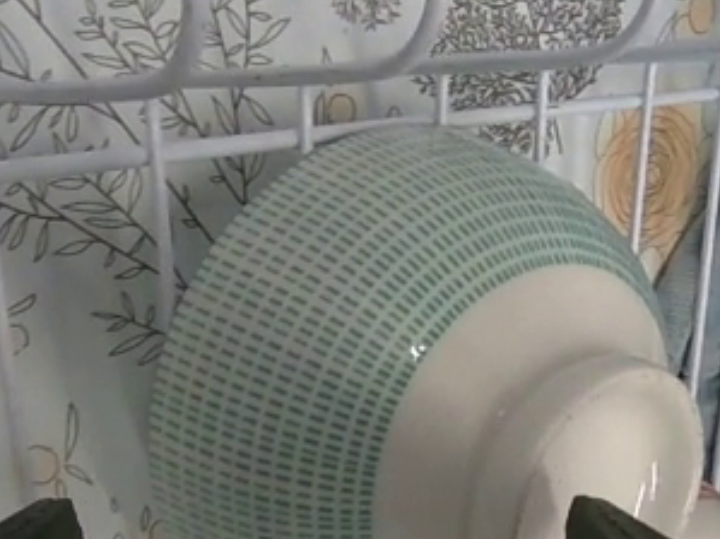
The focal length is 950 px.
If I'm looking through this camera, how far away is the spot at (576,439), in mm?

140 mm

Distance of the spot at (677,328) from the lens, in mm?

271 mm

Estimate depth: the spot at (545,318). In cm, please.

14.7 cm

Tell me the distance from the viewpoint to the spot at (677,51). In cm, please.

22.2 cm

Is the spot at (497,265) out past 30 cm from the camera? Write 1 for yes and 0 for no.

0

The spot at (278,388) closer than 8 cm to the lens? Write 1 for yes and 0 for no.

0

